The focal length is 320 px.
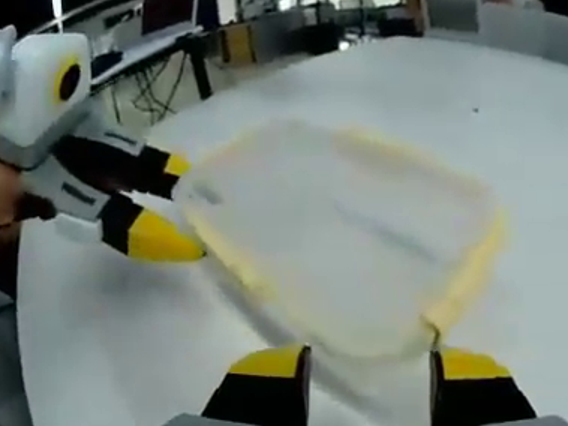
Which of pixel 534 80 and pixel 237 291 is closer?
pixel 237 291

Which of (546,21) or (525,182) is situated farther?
(546,21)

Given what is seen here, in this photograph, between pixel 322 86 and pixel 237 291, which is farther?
pixel 322 86

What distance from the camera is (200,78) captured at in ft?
2.652

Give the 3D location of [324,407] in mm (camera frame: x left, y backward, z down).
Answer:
(-15, -137, 97)

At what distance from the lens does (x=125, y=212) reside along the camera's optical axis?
0.568 ft

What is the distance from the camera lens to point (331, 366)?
0.153 metres

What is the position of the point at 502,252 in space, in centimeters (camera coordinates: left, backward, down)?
(-14.6, -17.7, 2.8)

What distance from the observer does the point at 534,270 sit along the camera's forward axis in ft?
0.515

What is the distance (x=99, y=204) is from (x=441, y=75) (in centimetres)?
57.6

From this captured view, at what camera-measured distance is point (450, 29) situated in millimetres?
1614

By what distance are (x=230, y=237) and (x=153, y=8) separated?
32.17 inches

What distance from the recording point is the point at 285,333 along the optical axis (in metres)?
0.177

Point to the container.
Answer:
(343, 234)

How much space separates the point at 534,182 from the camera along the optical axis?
0.221m

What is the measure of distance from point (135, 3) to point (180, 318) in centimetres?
629.4

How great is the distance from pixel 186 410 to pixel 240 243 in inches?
4.02

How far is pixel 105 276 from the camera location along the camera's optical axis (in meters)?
0.254
